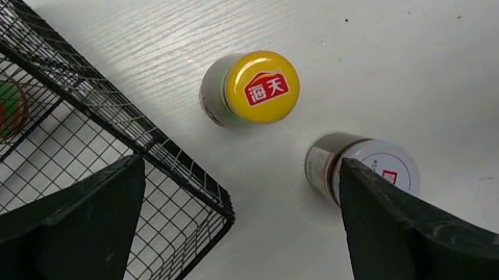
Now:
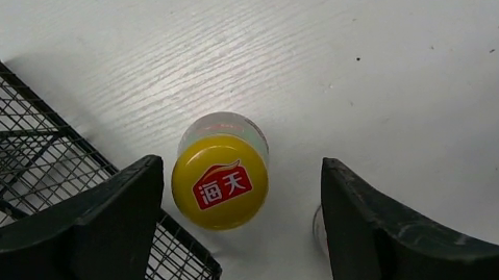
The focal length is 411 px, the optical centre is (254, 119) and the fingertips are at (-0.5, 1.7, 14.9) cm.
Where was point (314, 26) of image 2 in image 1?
out of view
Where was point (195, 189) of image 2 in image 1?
[246, 90]
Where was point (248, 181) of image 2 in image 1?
[286, 85]
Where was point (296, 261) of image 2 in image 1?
[291, 194]
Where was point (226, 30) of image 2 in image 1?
out of view
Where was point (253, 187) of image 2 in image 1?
[289, 90]
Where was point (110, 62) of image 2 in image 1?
[126, 15]
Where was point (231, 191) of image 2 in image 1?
[273, 92]
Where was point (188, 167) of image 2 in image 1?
[239, 75]
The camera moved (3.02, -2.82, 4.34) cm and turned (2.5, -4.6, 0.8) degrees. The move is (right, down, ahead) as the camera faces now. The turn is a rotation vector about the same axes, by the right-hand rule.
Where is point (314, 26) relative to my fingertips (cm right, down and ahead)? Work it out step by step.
Match in image 1: out of view, so can't triangulate
Estimated depth ≈ 33.1 cm
Right of the camera = (x − centre x) × depth ÷ focal length = (314 − 254) × 33.1 ÷ 411 = 4.8 cm
Down from the camera = (y − centre y) × depth ÷ focal length = (26 − 119) × 33.1 ÷ 411 = -7.5 cm
From the fingertips = (right, down, depth) − fingertips = (4.8, -7.5, 33.1) − (-0.5, 1.7, 14.9) = (5.3, -9.2, 18.2) cm
Would the fingertips close on that exact spot? no
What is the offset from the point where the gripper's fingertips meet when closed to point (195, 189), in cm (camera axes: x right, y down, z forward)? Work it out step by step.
Match in image 1: (246, 90)
Lens distortion: small
With the camera's turn undone = (246, 90) rotated by (-2.5, 4.6, -0.8) degrees = (279, 108)
Shift in x = 279 − 195 = 84 px
Pixels from centre = 279 − 254 = 25 px
Depth = (focal length × move right − pixels from centre × move ahead) ÷ shift = (411 × 3.02 − 25 × 4.34) ÷ 84 = (1241.22 − 108.5) ÷ 84 = 1132.72 ÷ 84 = 13.5 cm
Right of the camera = (x − centre x) × depth ÷ focal length = (195 − 254) × 13.5 ÷ 411 = -1.9 cm
Down from the camera = (y − centre y) × depth ÷ focal length = (189 − 119) × 13.5 ÷ 411 = 2.3 cm
From the fingertips = (right, down, depth) − fingertips = (-1.9, 2.3, 13.5) − (-0.5, 1.7, 14.9) = (-1.4, 0.6, -1.4) cm
Would the fingertips close on that exact spot? yes
